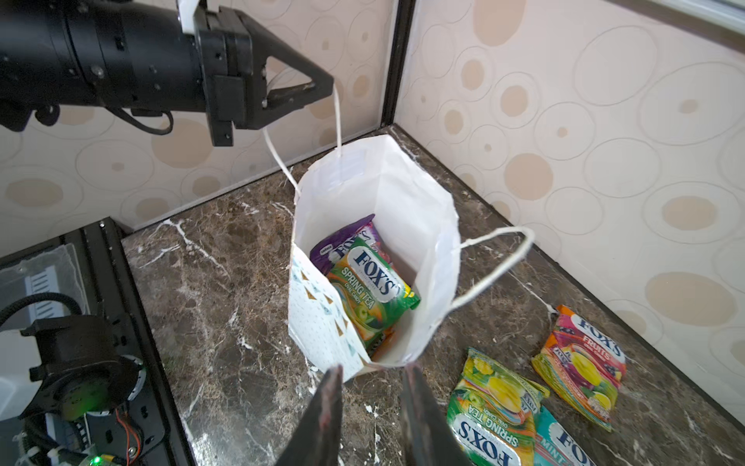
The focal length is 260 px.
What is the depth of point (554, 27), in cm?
44.4
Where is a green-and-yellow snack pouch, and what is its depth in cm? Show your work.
Location: (495, 400)
Edges: (450, 401), (534, 420)
Size in the image = √((534 − 450)² + (420 − 401)²) = 86 px
True size ≈ 12.1 cm
Depth = focal length × true size ÷ size in the image = 260 × 12.1 ÷ 86 = 36.6 cm
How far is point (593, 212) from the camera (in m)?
0.52
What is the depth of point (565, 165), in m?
0.53
